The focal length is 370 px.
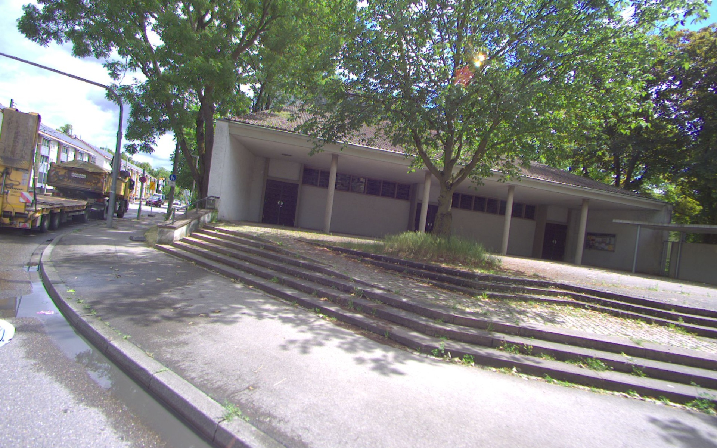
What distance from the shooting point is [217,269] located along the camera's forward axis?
8142 mm

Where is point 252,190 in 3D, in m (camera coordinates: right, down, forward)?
(-6.05, -2.35, 20.69)

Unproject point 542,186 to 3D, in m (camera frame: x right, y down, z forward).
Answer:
(9.38, -2.34, 18.91)

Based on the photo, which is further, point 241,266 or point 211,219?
point 211,219

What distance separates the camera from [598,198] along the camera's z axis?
19768 mm

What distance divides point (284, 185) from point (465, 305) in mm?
16504

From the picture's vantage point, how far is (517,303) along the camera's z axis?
6.82 meters

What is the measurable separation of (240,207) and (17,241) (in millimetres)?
9359

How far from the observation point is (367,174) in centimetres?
2163

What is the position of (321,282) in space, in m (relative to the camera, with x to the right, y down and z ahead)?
(-0.73, 0.89, 6.95)

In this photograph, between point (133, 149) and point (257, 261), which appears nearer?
point (257, 261)

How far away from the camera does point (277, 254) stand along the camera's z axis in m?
9.12

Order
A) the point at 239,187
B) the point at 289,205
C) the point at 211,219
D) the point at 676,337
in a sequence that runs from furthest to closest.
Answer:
1. the point at 289,205
2. the point at 239,187
3. the point at 211,219
4. the point at 676,337

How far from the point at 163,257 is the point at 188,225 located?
309 centimetres

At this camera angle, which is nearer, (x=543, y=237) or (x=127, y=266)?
(x=127, y=266)

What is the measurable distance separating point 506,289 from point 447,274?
1.26m

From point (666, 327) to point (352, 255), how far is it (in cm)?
664

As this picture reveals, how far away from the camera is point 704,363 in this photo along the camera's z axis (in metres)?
4.45

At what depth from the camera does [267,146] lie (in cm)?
1716

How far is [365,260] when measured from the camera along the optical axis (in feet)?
30.4

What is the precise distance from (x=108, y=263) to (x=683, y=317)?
36.0 ft

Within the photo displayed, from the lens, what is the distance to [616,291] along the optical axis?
26.4 ft

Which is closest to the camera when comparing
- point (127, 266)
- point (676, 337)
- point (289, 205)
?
point (676, 337)
